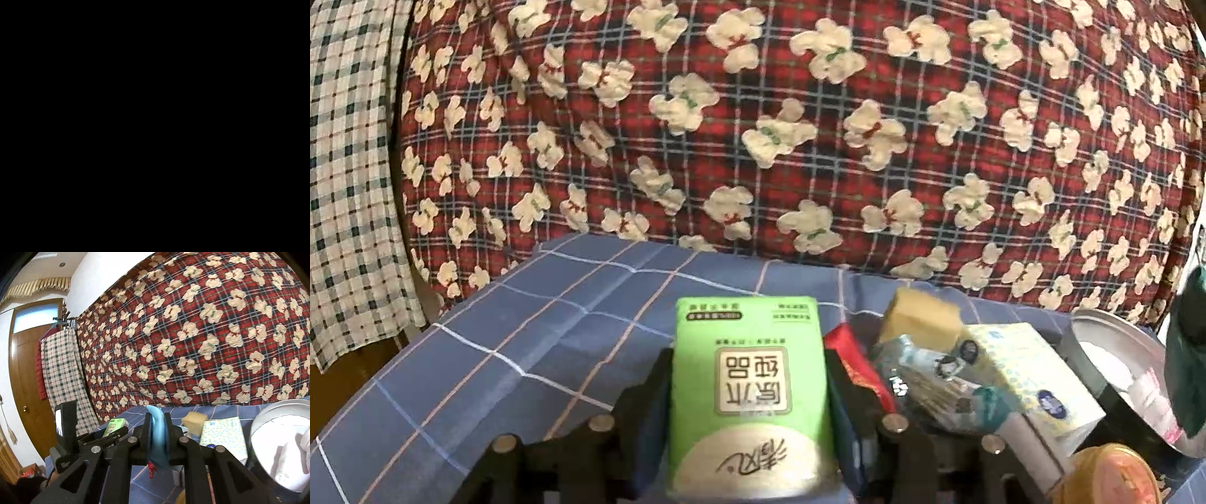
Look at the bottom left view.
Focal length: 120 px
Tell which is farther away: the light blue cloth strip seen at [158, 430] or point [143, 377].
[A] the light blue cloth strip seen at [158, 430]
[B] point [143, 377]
B

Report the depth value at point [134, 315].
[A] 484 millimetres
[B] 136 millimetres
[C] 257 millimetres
A

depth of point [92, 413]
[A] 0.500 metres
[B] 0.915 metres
B

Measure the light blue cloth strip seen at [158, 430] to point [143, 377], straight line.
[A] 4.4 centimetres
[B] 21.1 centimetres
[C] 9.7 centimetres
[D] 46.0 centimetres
D

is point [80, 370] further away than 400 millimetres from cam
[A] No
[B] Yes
B

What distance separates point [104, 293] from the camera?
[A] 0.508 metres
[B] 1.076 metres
A

